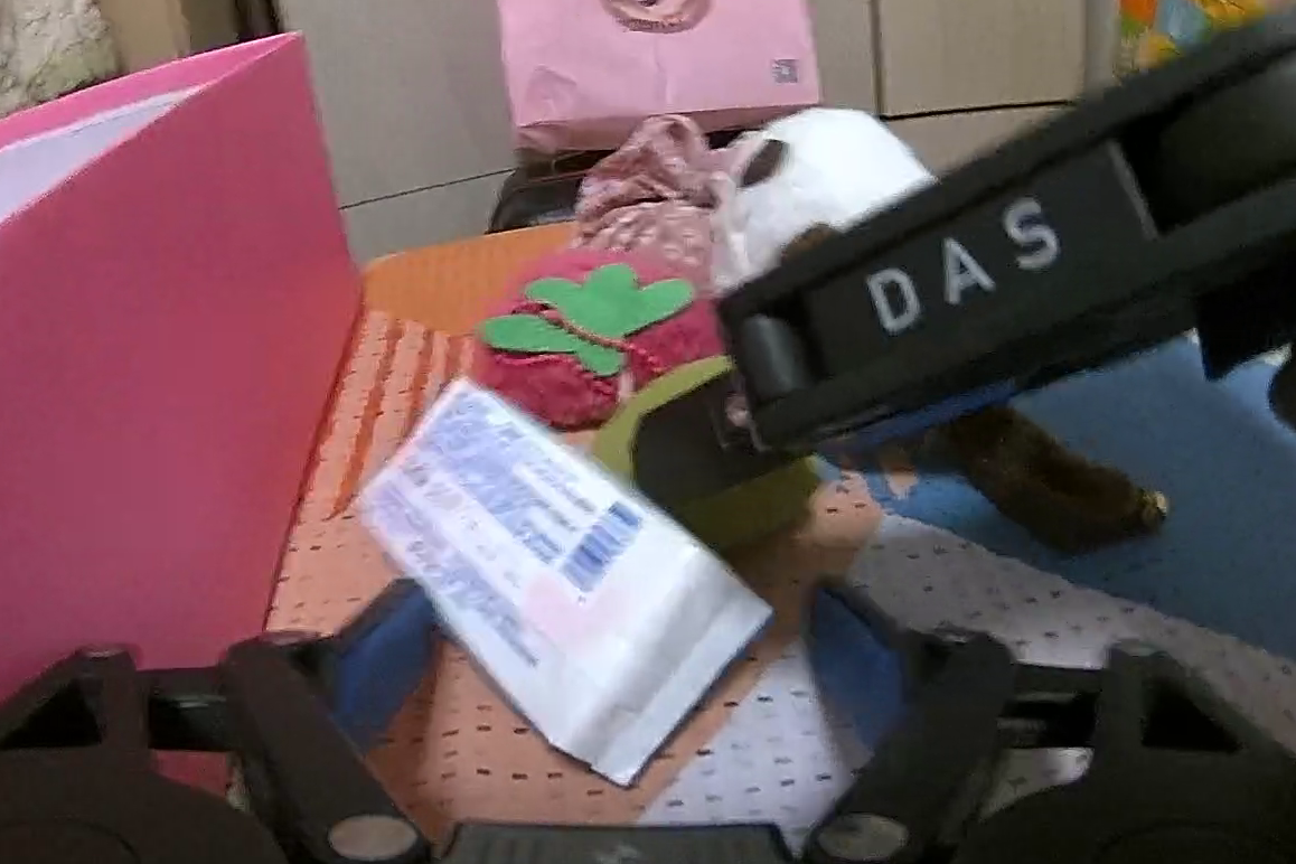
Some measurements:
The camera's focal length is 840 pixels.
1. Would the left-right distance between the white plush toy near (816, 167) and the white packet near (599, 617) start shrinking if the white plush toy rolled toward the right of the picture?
No
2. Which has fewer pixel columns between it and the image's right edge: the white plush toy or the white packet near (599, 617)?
The white plush toy
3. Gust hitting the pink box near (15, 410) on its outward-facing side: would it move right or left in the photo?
Right
